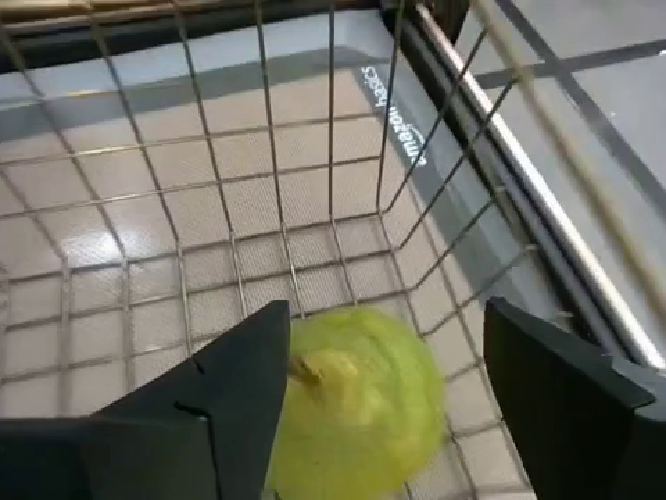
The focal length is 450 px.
What's the range from the camera to pixel (133,360)?
215 millimeters
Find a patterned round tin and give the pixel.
Not visible
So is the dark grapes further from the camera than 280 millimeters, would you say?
Not in frame
Guess how far pixel (565,452) is from the lens.
74 millimeters
